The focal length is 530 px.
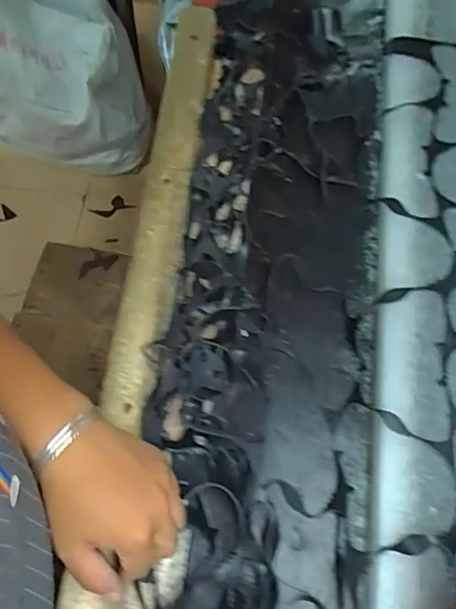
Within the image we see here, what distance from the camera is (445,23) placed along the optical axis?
2.106 ft

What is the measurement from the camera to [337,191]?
1.929 feet

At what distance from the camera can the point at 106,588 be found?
1.115 ft

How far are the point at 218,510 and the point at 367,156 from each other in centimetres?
41.2

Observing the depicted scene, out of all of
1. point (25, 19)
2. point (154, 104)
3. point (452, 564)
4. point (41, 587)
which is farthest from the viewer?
point (154, 104)

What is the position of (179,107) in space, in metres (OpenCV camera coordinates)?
(-0.050, -0.196, 0.563)

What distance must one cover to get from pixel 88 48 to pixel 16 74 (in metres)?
0.196

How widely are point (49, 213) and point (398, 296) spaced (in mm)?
1367

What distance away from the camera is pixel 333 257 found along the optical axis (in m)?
0.543

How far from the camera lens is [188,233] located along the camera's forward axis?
0.525 meters

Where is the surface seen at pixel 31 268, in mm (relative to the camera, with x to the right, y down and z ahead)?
(-607, -107, 1653)

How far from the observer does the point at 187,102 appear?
0.563 metres

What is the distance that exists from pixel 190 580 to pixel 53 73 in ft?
4.415

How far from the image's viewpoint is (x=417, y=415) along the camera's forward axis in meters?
0.440

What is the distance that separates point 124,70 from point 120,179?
290 millimetres

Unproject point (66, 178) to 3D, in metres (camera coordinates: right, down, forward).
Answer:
(-0.482, -0.371, 1.632)

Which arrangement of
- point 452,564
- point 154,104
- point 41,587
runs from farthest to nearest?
point 154,104
point 452,564
point 41,587

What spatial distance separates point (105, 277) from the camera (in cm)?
152.5

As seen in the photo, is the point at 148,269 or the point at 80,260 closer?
the point at 148,269

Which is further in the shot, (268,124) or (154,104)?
(154,104)

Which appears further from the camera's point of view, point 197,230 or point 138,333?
point 197,230

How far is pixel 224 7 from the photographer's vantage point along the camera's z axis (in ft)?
2.153

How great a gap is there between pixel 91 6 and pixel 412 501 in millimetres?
1371
